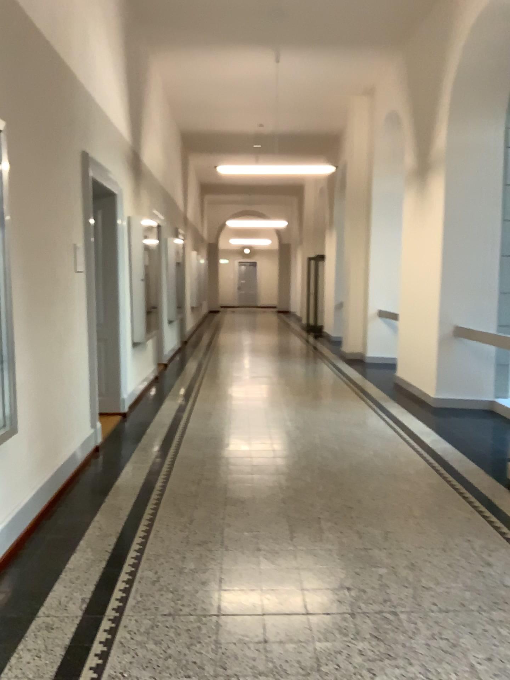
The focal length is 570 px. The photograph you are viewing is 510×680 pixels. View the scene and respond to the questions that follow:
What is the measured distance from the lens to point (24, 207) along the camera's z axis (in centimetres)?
324

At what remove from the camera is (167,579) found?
2.81m

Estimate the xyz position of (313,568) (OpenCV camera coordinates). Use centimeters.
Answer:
(29, 118, 293)

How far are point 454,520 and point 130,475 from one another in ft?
7.47

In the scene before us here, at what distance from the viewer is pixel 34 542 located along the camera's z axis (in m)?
3.18

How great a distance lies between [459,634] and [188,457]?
2.70m

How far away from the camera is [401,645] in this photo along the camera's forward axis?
2.33m

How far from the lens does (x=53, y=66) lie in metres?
3.84

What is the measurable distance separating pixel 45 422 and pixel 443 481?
9.22ft

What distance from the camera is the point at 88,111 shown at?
15.6 ft

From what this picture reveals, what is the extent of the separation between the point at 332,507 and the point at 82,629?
1.79 m

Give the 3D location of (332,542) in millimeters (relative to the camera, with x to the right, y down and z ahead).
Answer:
(428, 1149, 3223)

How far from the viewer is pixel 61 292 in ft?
13.1

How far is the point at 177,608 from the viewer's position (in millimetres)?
2574

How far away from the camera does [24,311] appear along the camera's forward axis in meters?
3.25

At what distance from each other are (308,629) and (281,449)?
2.48 m

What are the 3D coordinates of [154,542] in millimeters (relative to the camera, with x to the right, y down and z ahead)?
(-572, 1143, 3205)

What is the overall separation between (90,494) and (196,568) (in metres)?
1.27
